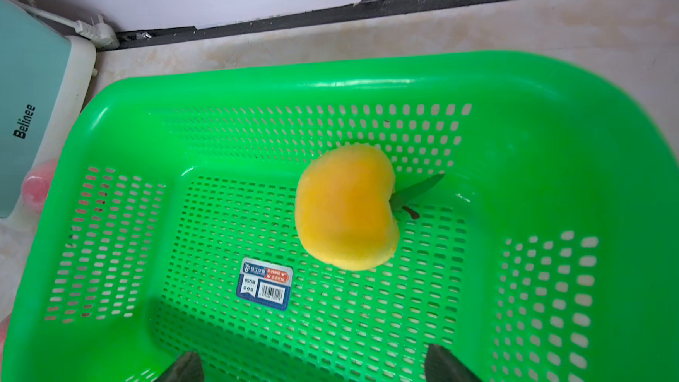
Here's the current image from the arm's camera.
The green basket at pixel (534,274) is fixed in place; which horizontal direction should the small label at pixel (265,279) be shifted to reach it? right
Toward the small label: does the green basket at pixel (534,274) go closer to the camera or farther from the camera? farther
